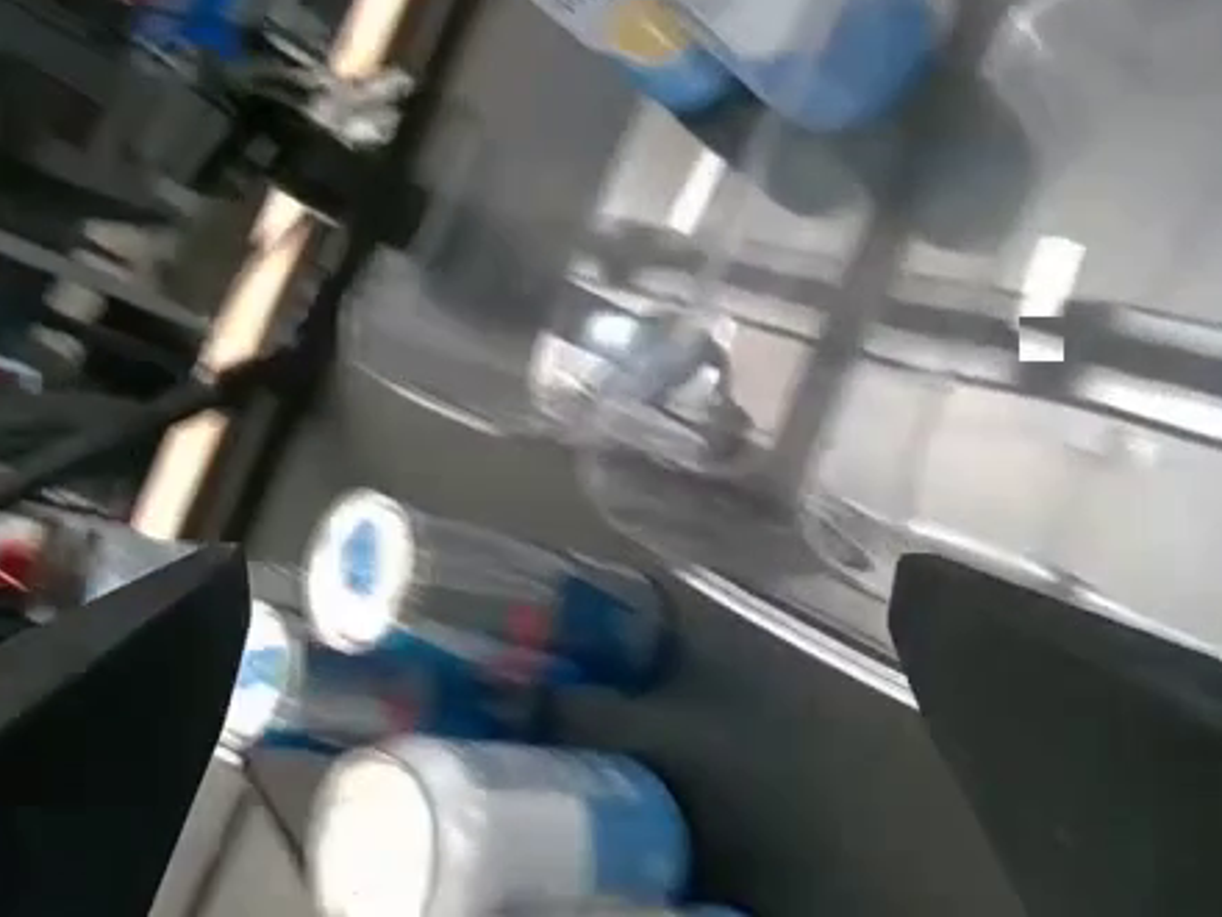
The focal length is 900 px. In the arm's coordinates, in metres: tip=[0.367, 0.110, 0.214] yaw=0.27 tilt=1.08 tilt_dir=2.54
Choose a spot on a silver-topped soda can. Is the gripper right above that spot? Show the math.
Silver-topped soda can: at (323, 698)
Spot straight below the gripper: (1155, 688)
Gap right in the picture: about -0.221 m
Gap up in the picture: about 0.003 m
Picture right, in the arm's axes = (cos(yaw), sin(yaw)) = (cos(0.27), sin(0.27)) = (0.964, 0.267)
Picture up, in the arm's axes = (-sin(yaw), cos(yaw)) = (-0.267, 0.964)
Move = gap right * picture right + gap up * picture up = -0.221 * (0.964, 0.267) + 0.003 * (-0.267, 0.964) = (-0.214, -0.056) m
Target = tip + move = (0.367, 0.110) + (-0.214, -0.056) = (0.153, 0.054) m
Distance to move = sqrt((-0.214)^2 + (-0.056)^2) = 0.221 m
Lined up (within 0.02 m)? 0.221 >= 0.02, so no
